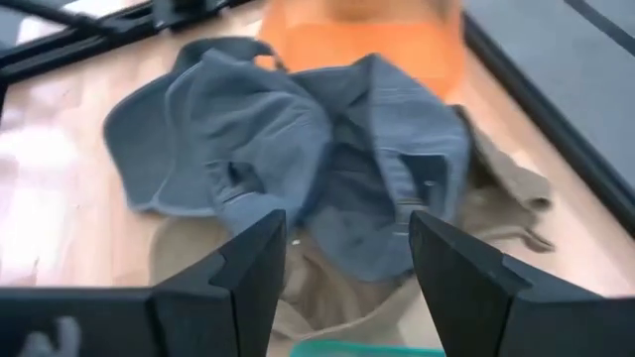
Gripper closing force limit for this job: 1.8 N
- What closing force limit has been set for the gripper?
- 1.8 N
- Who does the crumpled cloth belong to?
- I can't tell from the photo who owns it.
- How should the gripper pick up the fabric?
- Pinch a raised fold and lift slowly.
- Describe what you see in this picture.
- Dark gripper fingers point toward crumpled blue-grey and tan cloth on a pale surface, with something orange behind it and a green edge at the bottom.
- Moving forward 3.8 in along where it's aimed, does the hand stay short of the point at pixel 298,149? Write 1 for yes and 0 for no.
- 1
- Give me the side offset to the point at pixel 298,149, measured from the fingertips.
- 1.1 in left.
